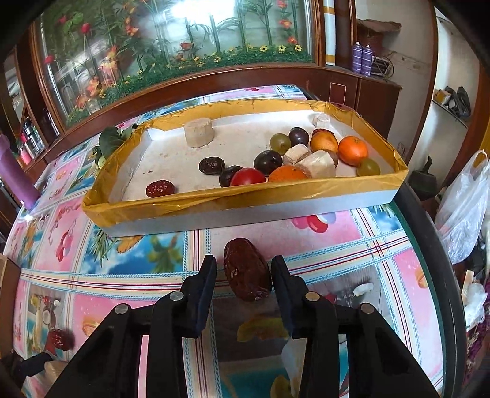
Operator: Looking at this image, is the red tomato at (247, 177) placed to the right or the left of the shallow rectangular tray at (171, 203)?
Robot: right
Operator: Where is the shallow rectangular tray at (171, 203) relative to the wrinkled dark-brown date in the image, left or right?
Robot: left
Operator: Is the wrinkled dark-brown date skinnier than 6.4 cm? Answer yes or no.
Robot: yes
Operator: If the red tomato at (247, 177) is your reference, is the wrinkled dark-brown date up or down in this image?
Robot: down
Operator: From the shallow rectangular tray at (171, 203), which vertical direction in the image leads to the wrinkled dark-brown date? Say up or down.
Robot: down
